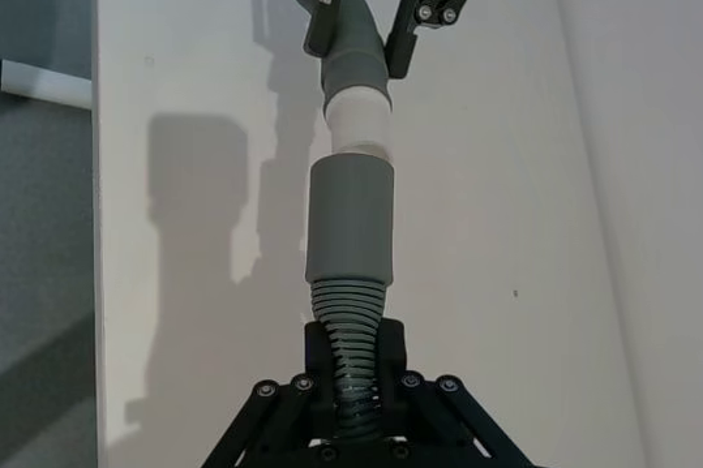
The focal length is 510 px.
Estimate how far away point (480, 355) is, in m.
0.376
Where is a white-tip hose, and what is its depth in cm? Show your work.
Position in the image: (359, 114)
Opposite edges: (328, 124), (389, 124)
Size in the image = 389 - 328 = 61 px
Real size ≈ 2.2 cm
Distance = focal length · real size / size in the image = 510 · 2.2 / 61 = 18.4 cm
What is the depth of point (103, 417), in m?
0.239
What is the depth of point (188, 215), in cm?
29.5
